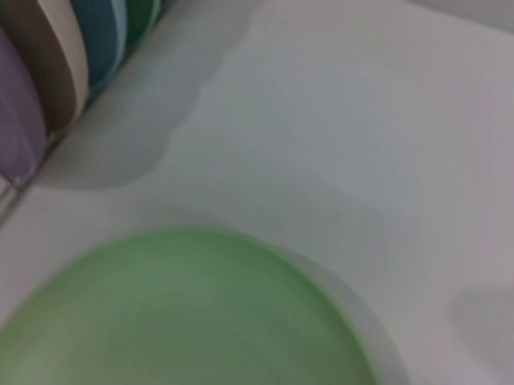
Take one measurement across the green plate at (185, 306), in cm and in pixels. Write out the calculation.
Actual span ≈ 15.5 cm
Edges: (22, 306), (334, 306)
Span in pixels = 334 − 22 = 312 px
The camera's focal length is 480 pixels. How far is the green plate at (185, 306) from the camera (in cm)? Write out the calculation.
Distance from the camera = focal length × actual span ÷ span in pixels = 480 × 15.5 ÷ 312 = 23.8 cm
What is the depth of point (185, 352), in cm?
23.5
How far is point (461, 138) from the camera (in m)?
0.285
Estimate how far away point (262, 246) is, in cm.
25.5
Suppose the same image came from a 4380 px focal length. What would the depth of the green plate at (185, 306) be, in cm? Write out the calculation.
Distance from the camera = focal length × actual span ÷ span in pixels = 4380 × 15.5 ÷ 312 = 217.6 cm
